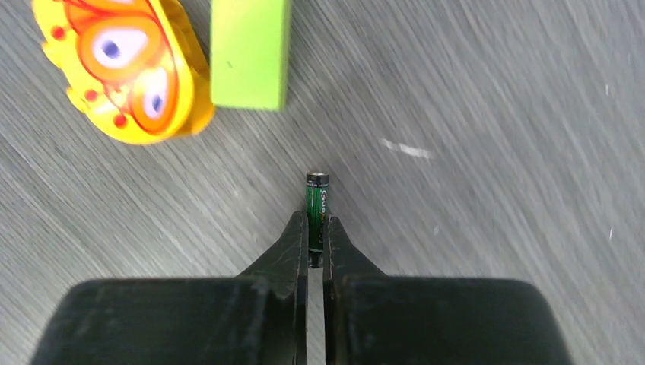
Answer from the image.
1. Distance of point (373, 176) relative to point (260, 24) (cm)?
About 7.8cm.
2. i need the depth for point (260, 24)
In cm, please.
About 11.3cm.
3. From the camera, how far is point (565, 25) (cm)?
About 14.2cm.
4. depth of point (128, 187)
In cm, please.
About 14.6cm.
